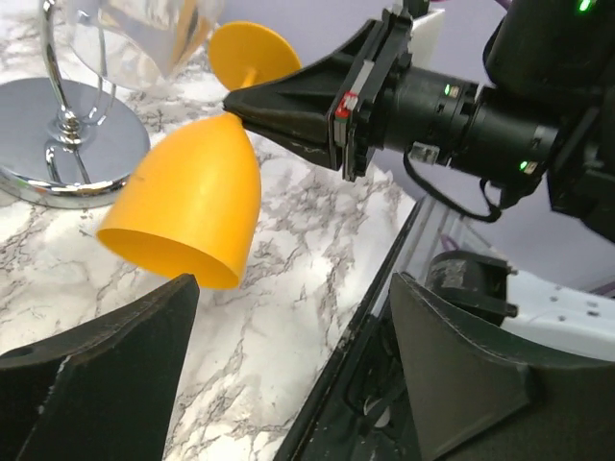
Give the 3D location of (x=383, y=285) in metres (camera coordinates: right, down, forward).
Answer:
(0.093, 0.064, 0.477)

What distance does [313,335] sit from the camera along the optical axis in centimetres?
38.9

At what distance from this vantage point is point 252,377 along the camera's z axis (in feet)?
1.099

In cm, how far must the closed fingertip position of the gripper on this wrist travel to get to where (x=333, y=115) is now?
12.1

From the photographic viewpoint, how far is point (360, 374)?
15.19 inches

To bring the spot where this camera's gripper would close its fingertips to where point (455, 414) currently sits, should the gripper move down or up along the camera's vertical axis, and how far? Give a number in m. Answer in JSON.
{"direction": "down", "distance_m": 0.022}

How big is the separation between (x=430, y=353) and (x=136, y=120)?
394 mm

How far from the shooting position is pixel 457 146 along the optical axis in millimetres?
235

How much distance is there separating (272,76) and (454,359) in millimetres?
251

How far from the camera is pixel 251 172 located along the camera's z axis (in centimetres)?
23.8

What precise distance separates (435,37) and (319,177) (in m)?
0.256

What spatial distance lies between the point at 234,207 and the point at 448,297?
206mm

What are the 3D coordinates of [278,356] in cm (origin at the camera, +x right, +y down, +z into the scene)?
(-3.1, 11.6, 35.7)

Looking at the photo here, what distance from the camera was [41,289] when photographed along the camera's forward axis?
289 mm

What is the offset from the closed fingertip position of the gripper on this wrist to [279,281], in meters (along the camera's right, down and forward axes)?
(-0.027, 0.031, 0.253)

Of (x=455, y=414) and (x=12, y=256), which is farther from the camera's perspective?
(x=12, y=256)

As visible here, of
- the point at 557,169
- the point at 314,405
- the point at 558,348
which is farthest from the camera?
the point at 314,405

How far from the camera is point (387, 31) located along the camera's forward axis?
24.6 cm

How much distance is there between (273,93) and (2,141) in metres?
0.242

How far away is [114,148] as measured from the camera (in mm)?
364

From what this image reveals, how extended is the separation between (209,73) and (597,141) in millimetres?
474

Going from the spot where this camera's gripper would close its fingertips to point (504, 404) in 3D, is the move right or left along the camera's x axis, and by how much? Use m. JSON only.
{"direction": "right", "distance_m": 0.040}

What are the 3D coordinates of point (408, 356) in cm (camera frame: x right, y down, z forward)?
(3.2, 4.0, 12.4)

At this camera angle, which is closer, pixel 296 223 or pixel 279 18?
pixel 296 223

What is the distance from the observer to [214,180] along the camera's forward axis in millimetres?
212

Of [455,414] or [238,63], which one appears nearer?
[455,414]

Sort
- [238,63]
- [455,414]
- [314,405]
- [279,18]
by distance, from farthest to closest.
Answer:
[279,18] > [314,405] > [238,63] > [455,414]
